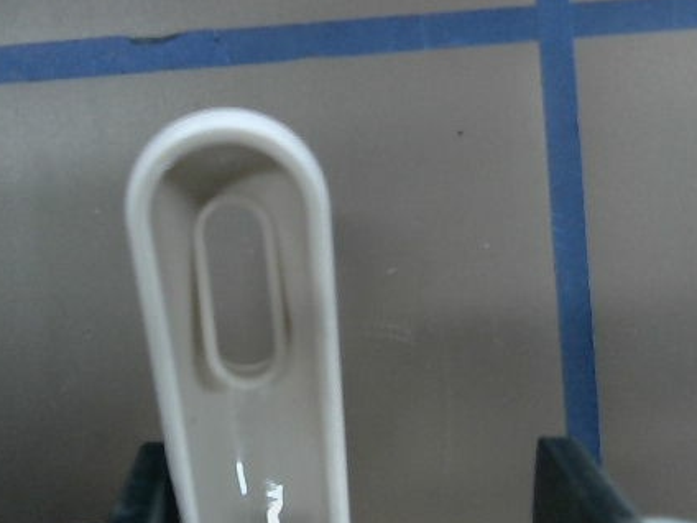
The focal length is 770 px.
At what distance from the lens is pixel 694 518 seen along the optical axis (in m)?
0.229

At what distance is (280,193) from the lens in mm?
205

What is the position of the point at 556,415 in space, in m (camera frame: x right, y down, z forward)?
(0.059, 0.044, 0.223)

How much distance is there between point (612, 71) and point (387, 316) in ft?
0.305

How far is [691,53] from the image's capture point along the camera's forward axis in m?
0.222

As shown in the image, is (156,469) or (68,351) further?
(68,351)

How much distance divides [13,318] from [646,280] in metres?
0.178

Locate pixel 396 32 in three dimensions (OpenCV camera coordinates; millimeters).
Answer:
(13, -63, 213)

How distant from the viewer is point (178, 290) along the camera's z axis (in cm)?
19.8

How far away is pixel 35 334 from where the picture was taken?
0.206 metres

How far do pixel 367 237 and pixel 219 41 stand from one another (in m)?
0.067

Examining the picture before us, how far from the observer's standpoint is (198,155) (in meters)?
0.202

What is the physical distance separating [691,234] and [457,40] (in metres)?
0.087

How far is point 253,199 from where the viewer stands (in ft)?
0.668

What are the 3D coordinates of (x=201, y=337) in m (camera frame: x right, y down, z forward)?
(-0.038, 0.020, 0.197)

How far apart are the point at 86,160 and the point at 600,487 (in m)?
0.151

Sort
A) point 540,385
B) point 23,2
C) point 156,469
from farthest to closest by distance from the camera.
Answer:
point 540,385 > point 23,2 > point 156,469

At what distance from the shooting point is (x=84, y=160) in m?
0.205

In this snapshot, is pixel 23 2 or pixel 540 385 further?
pixel 540 385

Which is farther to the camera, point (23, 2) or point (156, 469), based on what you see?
point (23, 2)

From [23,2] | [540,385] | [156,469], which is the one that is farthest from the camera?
[540,385]

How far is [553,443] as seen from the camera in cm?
14.5

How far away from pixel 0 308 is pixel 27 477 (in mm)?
48
